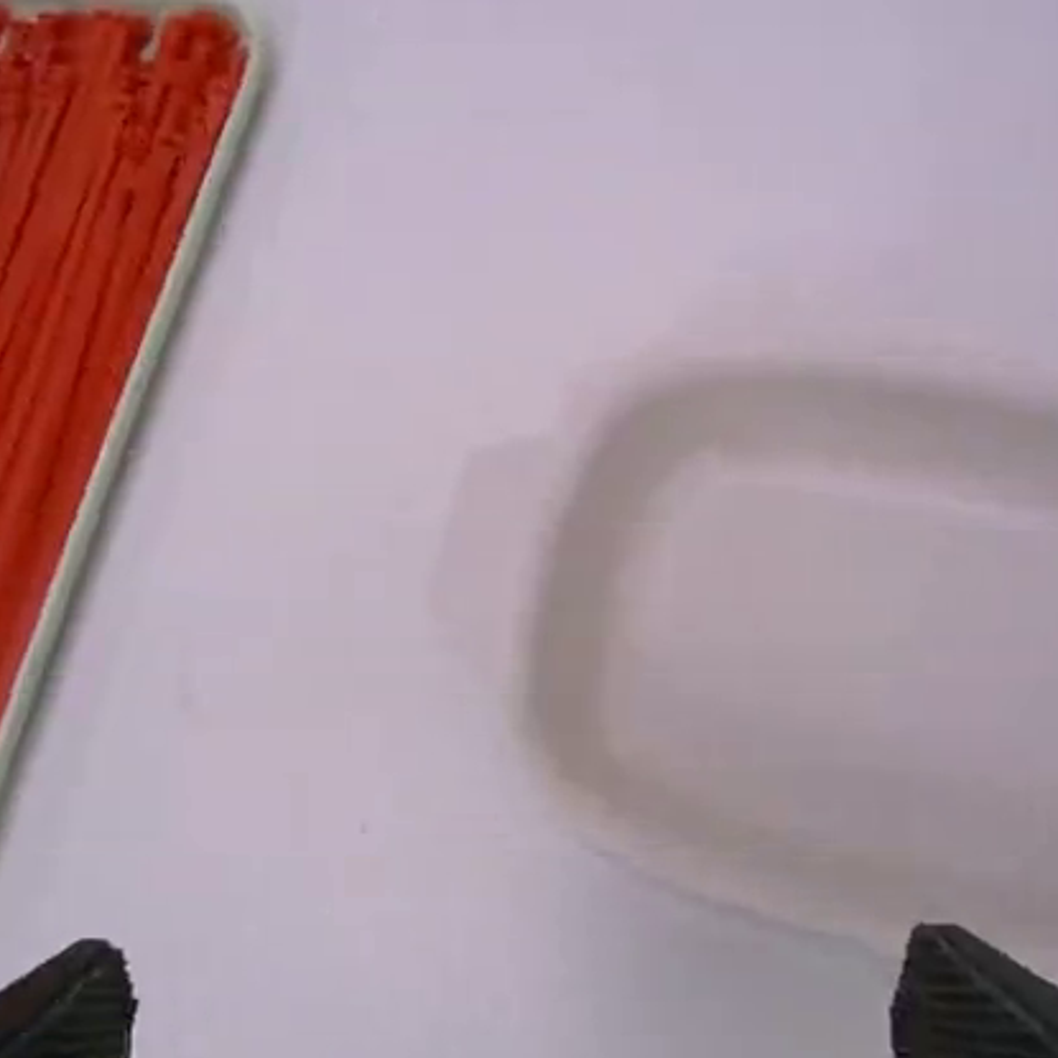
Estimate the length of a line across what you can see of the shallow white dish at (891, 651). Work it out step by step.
Physical span ≈ 14.3 cm
Opposite edges: (864, 940), (937, 383)
Span in the image = √((937 - 864)² + (940 - 383)²) = 562 px
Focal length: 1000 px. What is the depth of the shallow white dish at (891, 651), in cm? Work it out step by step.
Distance = focal length · physical span / span in the image = 1000 · 14.3 / 562 = 25.4 cm
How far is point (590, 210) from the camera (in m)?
0.333
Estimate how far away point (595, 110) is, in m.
0.342
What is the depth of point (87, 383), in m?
0.345
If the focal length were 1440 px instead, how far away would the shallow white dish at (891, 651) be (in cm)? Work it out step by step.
Distance = focal length · physical span / span in the image = 1440 · 14.3 / 562 = 36.6 cm
